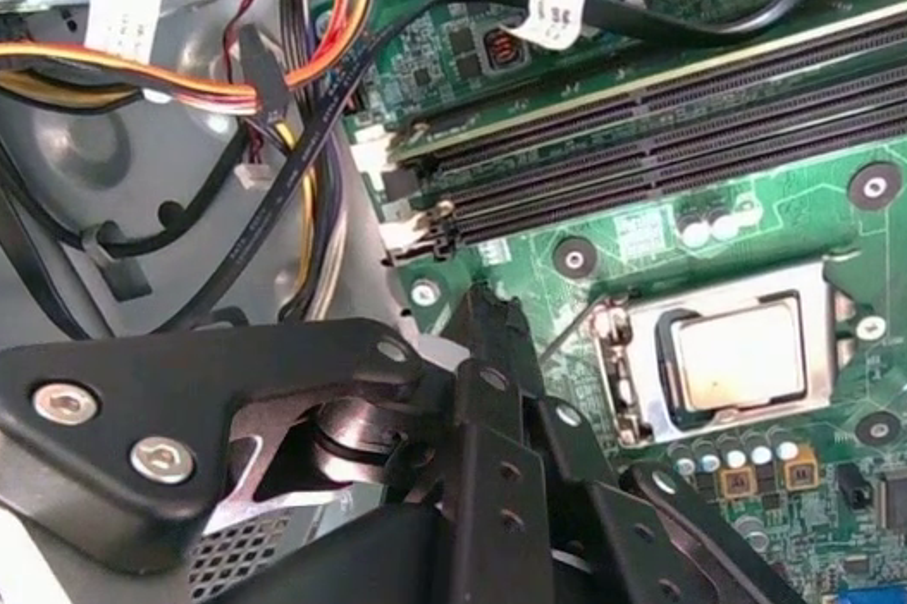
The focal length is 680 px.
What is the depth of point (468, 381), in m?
0.12
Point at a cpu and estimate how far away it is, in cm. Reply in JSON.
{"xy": [739, 355], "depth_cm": 19.1}
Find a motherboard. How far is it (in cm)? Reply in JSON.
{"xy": [849, 226], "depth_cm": 17.6}
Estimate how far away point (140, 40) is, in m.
0.14
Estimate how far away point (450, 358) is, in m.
0.13
